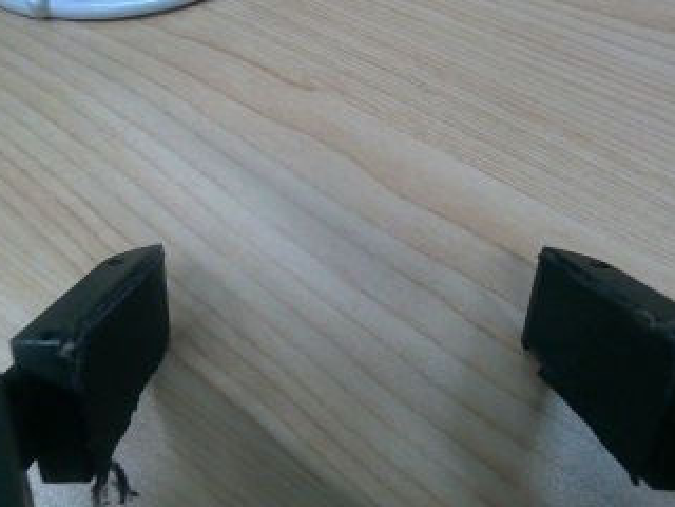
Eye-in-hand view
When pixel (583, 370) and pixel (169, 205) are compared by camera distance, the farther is pixel (169, 205).
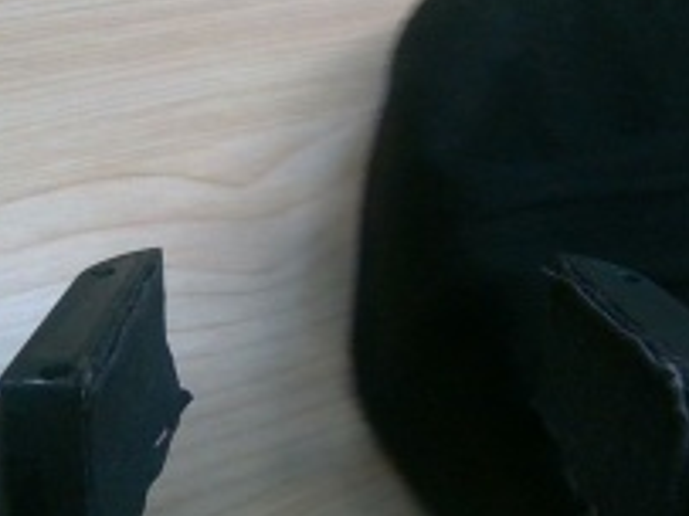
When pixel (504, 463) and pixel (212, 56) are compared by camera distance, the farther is pixel (212, 56).
